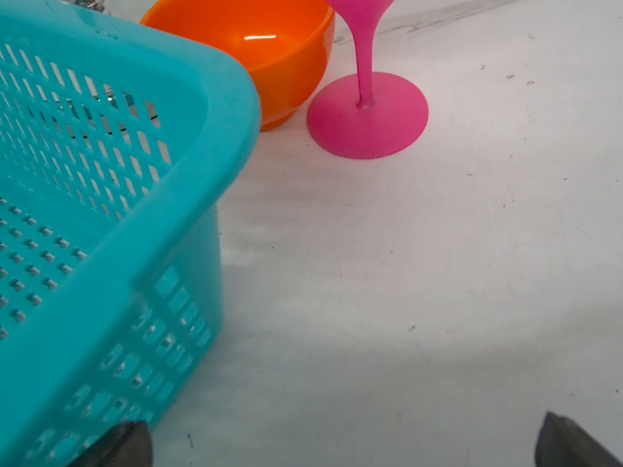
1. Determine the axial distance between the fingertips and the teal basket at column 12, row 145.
6 inches in the pointing direction.
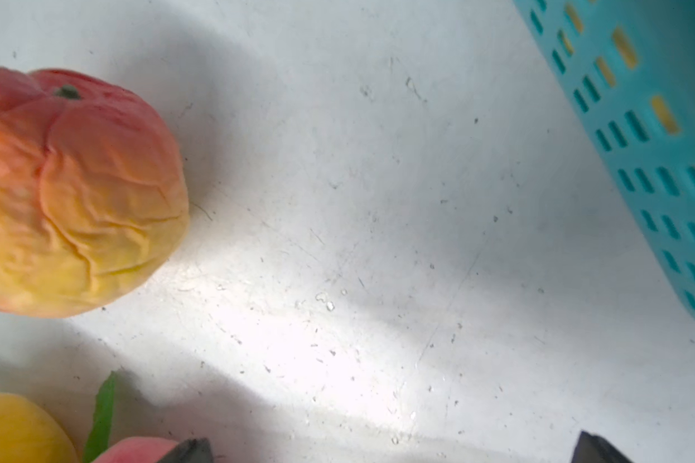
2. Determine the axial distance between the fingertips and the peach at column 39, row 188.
1 inch in the pointing direction.
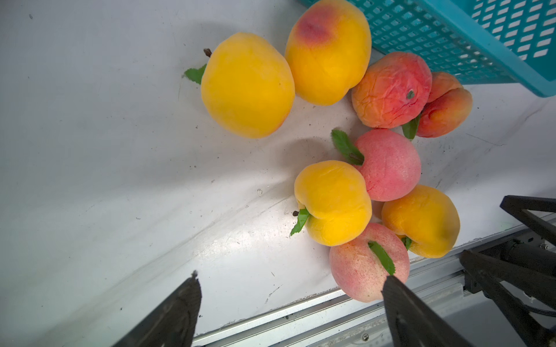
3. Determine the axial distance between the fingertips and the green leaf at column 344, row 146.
6 inches in the pointing direction.
